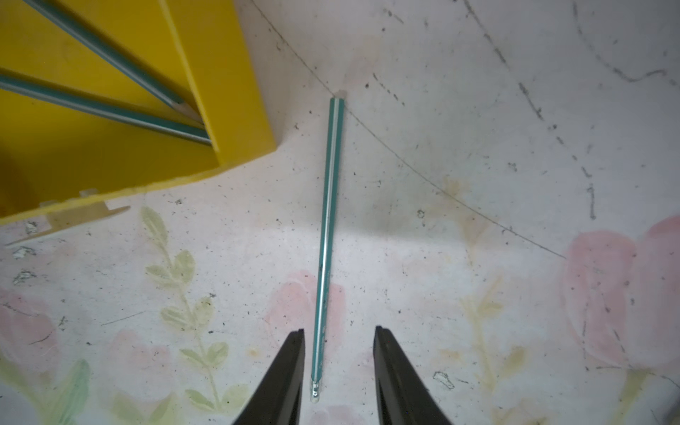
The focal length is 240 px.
**Question:** How much must you move, and which ways, to put your fingers on the teal pencil located at (90,40)?
A. left 121 mm / down 104 mm / forward 74 mm
B. right 121 mm / up 104 mm / forward 74 mm
C. right 121 mm / down 104 mm / forward 74 mm
D. left 121 mm / up 104 mm / forward 74 mm
**Answer:** D

